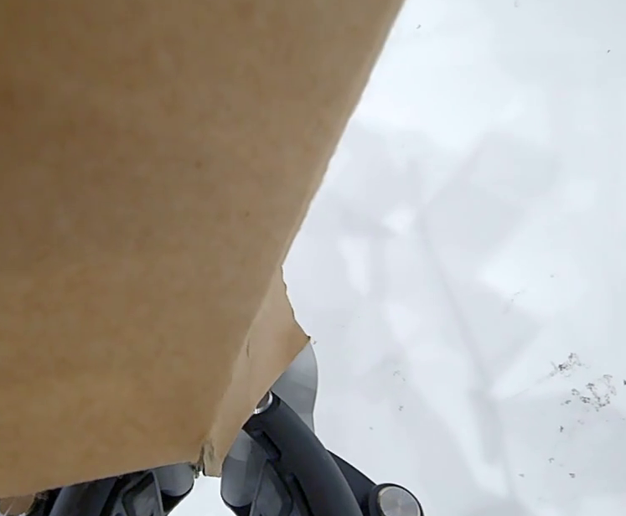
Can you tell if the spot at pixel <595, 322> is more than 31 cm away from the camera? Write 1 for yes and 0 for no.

0

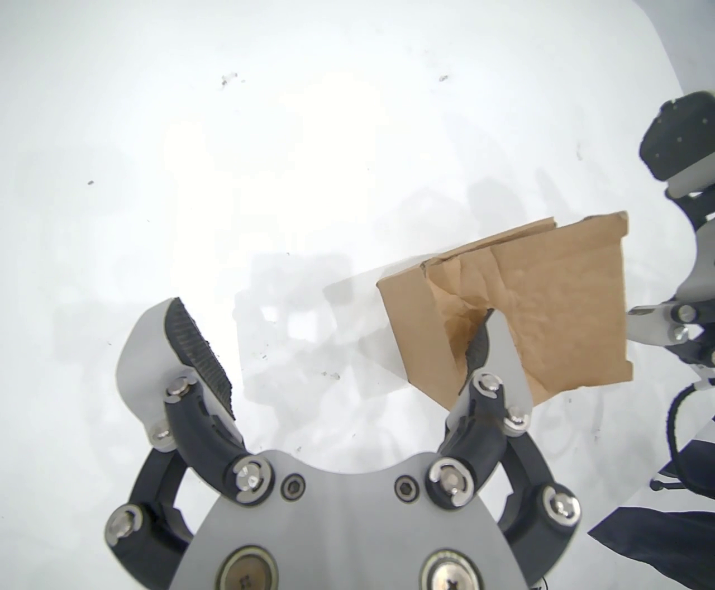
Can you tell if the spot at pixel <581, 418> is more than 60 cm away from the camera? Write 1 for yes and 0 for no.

0

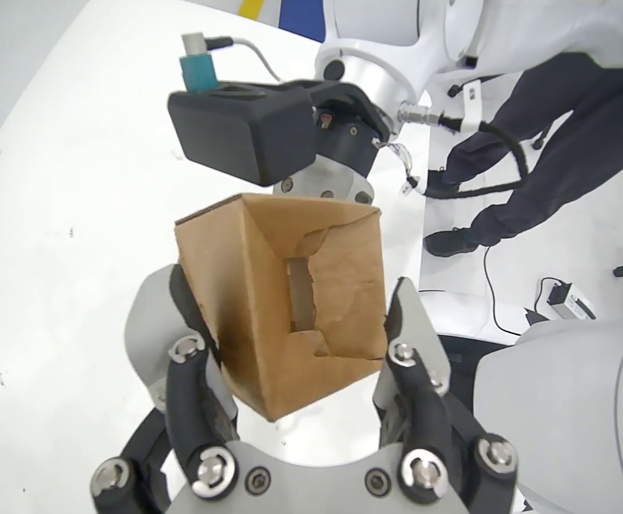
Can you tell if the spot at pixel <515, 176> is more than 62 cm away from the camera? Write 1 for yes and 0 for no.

1

